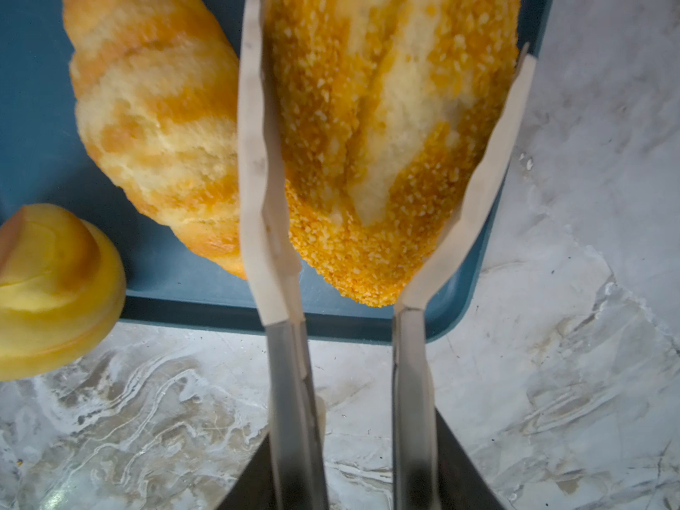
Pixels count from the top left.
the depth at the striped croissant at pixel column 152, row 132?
10.1 centimeters
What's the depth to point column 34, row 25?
13.5 centimeters
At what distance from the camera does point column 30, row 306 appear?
11.5 centimeters
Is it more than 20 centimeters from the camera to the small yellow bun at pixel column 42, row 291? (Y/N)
N
